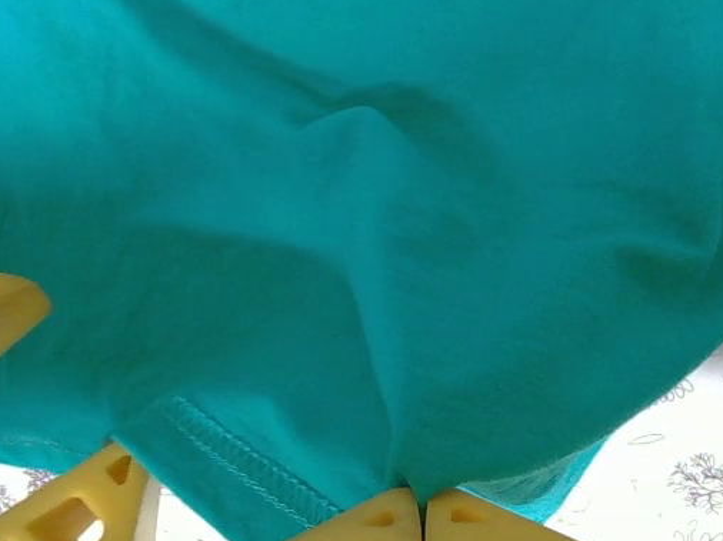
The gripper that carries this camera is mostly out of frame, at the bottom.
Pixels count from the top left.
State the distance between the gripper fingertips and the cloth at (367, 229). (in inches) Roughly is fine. 4
